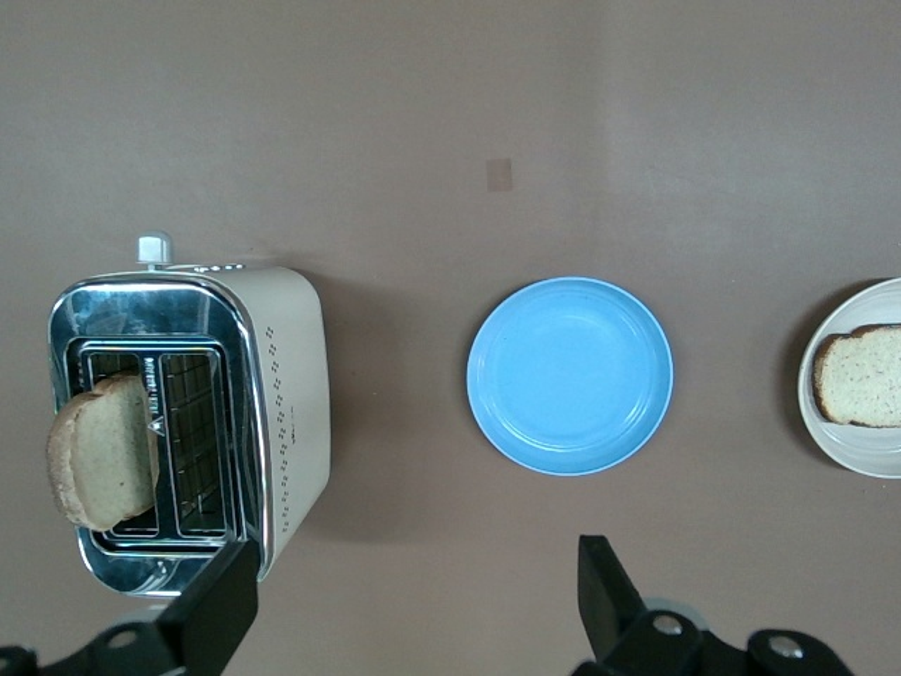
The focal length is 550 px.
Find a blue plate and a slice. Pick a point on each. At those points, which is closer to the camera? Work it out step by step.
Blue plate: at (570, 359), depth ≈ 54.3 cm
Slice: at (102, 444), depth ≈ 37.3 cm
Comparison: 37.3 < 54.3
Closer to the camera: slice
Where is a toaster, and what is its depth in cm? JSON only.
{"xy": [223, 341], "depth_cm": 37.4}
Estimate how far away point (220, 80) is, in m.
0.517
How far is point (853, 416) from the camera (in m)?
0.527
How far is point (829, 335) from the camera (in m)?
0.523
